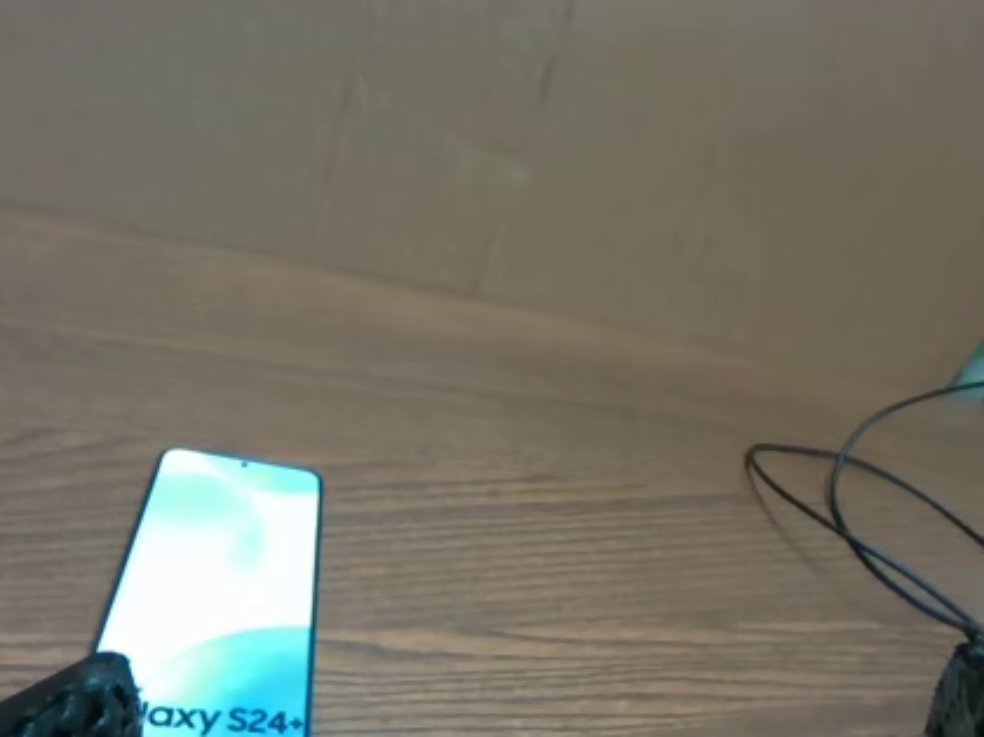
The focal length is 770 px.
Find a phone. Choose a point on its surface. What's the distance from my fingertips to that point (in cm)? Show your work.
Where the fingertips would meet: pixel (505, 694), depth ≈ 9.5 cm
Phone: pixel (217, 587), depth ≈ 29.4 cm
Forward = object depth - fingertip depth = 29.4 - 9.5 = 19.9 cm
Right of the fingertips ≈ -11.3 cm
Down from the fingertips ≈ 2.9 cm
Distance = √(forward² + right² + down²) = √(19.9² + (-11.3)² + 2.9²) = 23.1 cm
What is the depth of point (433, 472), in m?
0.425
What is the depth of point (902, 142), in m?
0.734
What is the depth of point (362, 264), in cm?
61.8
